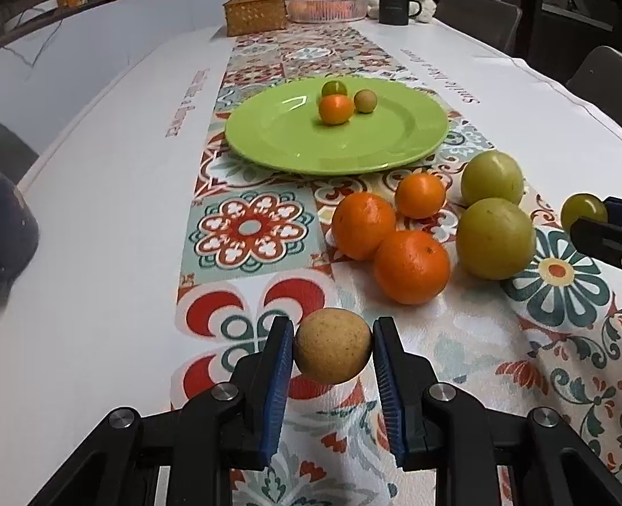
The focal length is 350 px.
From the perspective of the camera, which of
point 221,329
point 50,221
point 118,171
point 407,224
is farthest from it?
point 118,171

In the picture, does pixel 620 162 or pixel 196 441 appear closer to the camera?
pixel 196 441

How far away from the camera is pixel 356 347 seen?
0.108 m

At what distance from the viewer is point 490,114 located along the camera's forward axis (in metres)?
0.358

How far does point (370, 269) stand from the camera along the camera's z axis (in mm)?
211

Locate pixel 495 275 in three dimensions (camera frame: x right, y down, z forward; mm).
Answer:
(104, 13, 177)

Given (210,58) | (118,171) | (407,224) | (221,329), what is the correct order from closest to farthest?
(221,329), (407,224), (118,171), (210,58)

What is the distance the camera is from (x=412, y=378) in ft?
0.276

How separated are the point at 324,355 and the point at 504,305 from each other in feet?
0.437

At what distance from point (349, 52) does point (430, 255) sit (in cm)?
52.3

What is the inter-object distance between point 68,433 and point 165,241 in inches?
6.03

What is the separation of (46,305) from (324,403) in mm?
217

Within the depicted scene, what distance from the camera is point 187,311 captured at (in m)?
0.200

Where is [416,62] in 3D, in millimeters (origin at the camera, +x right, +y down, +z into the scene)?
(174, -319, 502)

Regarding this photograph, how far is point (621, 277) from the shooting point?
18.2 cm

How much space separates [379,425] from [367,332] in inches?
2.51

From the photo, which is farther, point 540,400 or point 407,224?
point 407,224

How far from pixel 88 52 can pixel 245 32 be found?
38.62 inches

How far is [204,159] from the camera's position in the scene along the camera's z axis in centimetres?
31.9

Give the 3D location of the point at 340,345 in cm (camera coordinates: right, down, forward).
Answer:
(0.9, 2.9, 10.7)

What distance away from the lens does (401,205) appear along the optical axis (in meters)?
0.226

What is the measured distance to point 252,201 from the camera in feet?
0.876

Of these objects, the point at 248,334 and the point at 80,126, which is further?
the point at 80,126
